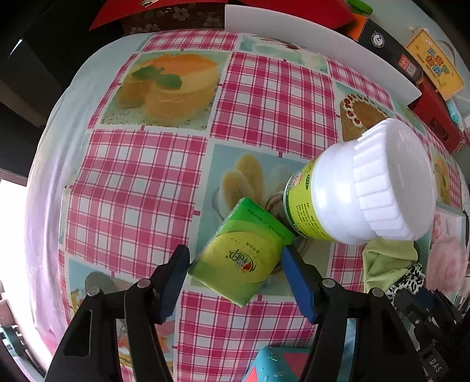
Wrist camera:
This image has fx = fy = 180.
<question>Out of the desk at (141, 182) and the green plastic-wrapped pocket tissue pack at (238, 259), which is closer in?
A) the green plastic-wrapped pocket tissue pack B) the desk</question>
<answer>A) the green plastic-wrapped pocket tissue pack</answer>
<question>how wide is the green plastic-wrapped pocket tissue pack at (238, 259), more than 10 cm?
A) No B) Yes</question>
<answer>A) No</answer>
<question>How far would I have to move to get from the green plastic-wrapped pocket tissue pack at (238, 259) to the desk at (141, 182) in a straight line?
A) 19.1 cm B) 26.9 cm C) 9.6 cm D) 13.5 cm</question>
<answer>C) 9.6 cm</answer>
